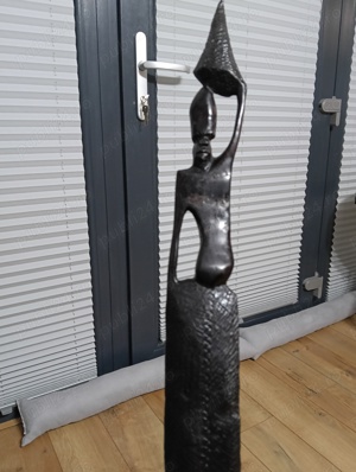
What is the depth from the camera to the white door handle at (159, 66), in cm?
107.2
